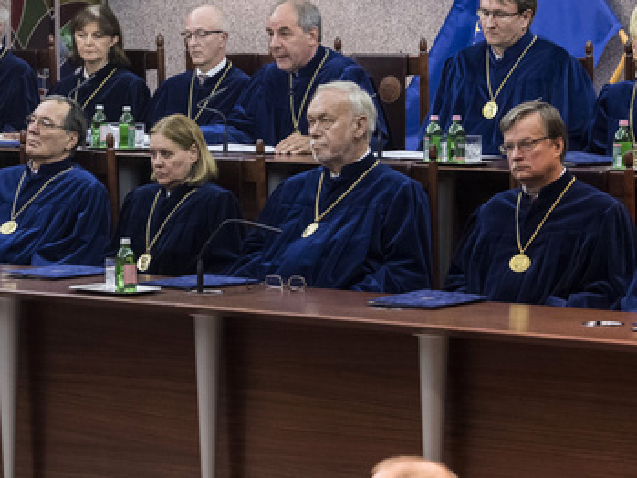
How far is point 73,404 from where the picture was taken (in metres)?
5.66

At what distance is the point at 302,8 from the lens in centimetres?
827

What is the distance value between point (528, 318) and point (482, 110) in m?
3.34

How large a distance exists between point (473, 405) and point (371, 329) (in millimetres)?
338

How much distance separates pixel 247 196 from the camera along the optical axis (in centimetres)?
718

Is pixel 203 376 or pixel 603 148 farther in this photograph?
pixel 603 148

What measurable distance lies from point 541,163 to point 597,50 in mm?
3967

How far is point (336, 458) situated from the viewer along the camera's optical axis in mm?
5166

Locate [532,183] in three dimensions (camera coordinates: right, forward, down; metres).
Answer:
(0.66, 5.96, -0.17)

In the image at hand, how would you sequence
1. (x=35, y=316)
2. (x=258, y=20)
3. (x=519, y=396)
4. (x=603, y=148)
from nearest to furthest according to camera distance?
(x=519, y=396) → (x=35, y=316) → (x=603, y=148) → (x=258, y=20)

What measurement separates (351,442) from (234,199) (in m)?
1.75

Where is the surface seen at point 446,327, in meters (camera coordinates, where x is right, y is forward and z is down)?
(0.32, 4.80, 0.22)

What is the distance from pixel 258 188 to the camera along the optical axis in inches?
276

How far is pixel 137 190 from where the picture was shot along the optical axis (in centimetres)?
692

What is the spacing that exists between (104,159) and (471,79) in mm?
1705

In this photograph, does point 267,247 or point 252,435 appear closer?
point 252,435

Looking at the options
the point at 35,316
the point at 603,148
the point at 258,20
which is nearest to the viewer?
the point at 35,316

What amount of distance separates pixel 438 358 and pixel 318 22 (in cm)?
370

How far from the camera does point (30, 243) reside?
22.9 feet

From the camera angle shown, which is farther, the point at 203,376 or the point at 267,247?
the point at 267,247

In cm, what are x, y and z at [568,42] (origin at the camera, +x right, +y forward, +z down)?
(127, 979, -99)

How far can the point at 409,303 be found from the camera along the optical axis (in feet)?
16.8

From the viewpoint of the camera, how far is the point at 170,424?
5471 mm
